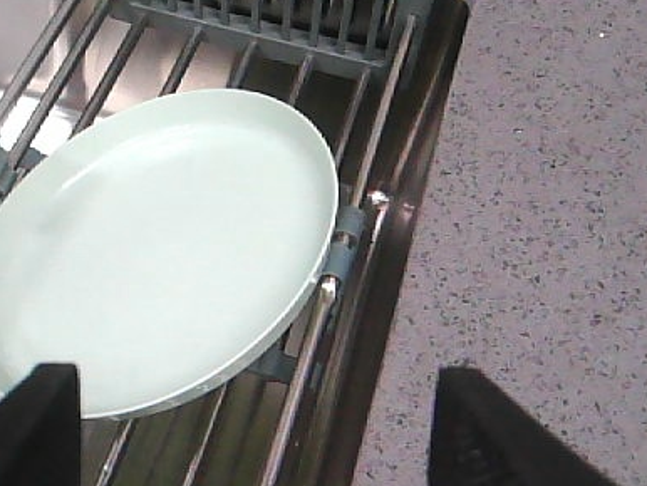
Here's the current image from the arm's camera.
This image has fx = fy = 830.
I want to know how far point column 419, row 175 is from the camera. From where the picture was taken, point column 419, row 175 is about 36.5 cm away.
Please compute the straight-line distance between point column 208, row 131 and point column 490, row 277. The actual distance between point column 208, row 131 and point column 490, row 277 is close to 16.3 cm.
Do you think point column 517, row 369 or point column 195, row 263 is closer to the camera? Of point column 517, row 369 and point column 195, row 263, nearest the camera position is point column 517, row 369.
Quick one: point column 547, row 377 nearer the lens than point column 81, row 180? yes
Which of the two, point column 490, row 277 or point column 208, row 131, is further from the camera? Between point column 490, row 277 and point column 208, row 131, the one lying at greater depth is point column 208, row 131.
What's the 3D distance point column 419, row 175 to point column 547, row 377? From point column 419, row 175 to point column 547, row 377 it is 10.5 cm.
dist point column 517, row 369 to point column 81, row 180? The segment joining point column 517, row 369 and point column 81, row 180 has a length of 23.2 cm.
